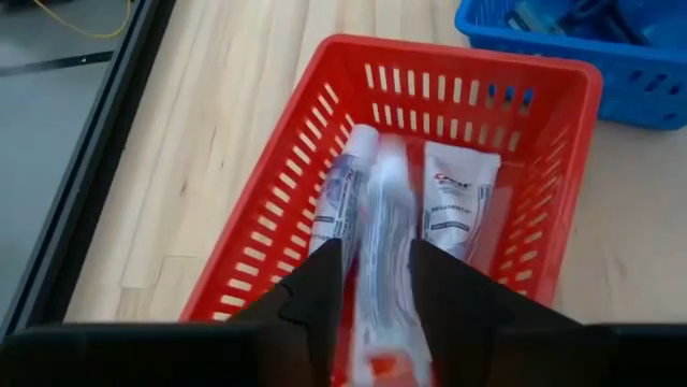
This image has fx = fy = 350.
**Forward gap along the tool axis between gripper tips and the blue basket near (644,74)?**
Around 35 mm

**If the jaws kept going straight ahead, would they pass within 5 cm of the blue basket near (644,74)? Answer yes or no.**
No

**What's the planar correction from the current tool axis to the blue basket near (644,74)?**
97 mm to the right, 54 mm up

